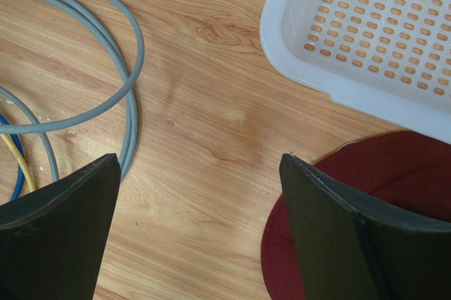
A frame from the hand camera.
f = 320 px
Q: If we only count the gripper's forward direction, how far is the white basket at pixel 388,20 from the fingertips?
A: It's 18.7 centimetres.
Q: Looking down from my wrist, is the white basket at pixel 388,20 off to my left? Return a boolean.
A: False
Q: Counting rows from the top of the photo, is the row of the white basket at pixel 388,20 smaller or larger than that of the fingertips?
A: The row number is smaller for the white basket at pixel 388,20.
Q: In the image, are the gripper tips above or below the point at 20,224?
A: The gripper tips appear above the point at 20,224 in the image.
